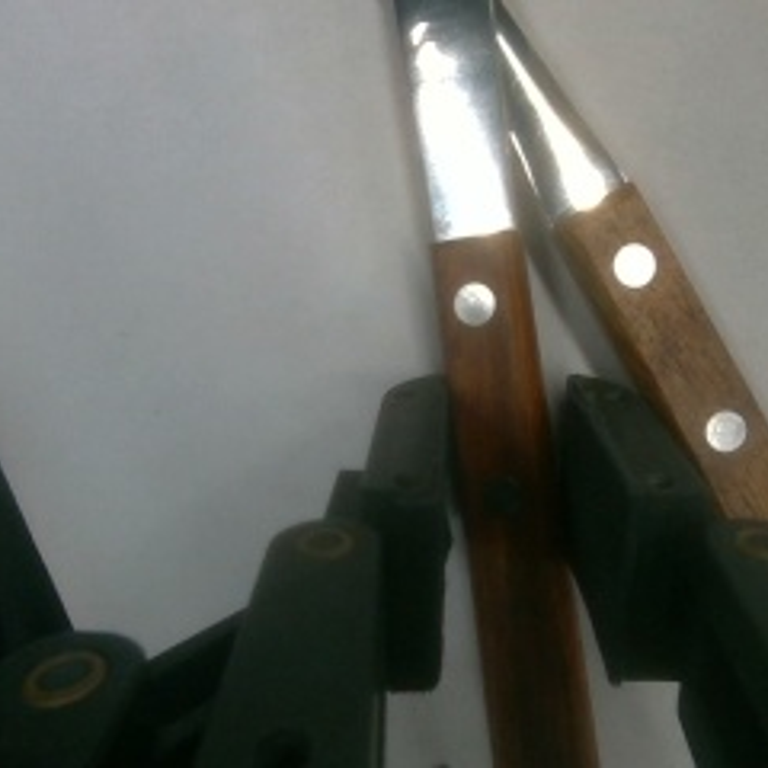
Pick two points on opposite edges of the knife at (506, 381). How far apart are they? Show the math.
Actual size: about 1.1 cm
Opposite edges: (450, 389), (539, 378)
Apparent size = sqrt((539 - 450)^2 + (389 - 378)^2) = 90 px
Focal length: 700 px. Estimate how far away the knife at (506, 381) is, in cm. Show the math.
Depth = focal length * actual size / apparent size = 700 * 1.1 / 90 = 8.6 cm
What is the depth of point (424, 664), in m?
0.070
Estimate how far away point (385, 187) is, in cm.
10.9
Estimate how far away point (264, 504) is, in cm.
11.0
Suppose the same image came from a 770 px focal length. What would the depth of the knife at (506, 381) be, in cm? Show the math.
Depth = focal length * actual size / apparent size = 770 * 1.1 / 90 = 9.4 cm
